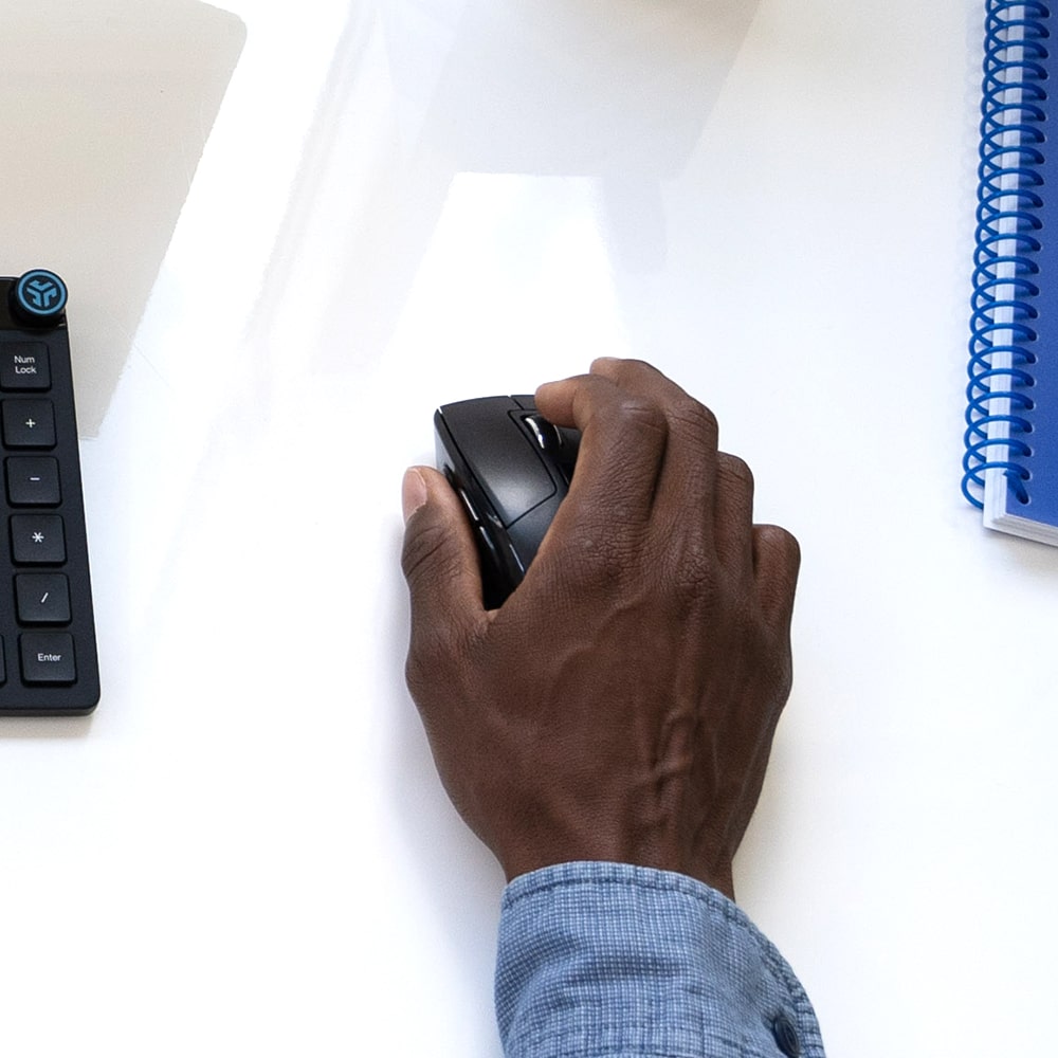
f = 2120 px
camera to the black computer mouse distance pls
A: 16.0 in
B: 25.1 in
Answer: B
